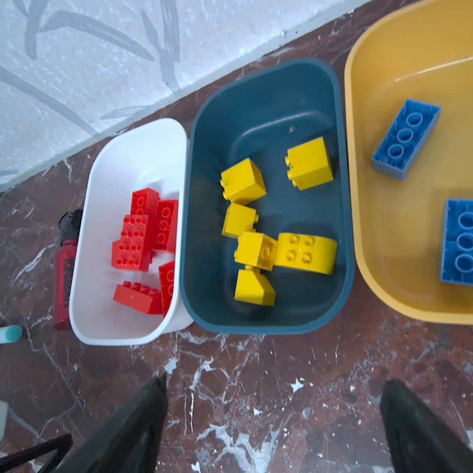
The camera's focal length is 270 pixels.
Prompt: For someone standing behind the camera and looking the same way, is the blue lego @ <410, 132> to their right or left?
Response: Right

Prompt: Would rotating the camera to the left push the white container @ <142, 160> further from the centre of view?
Response: No

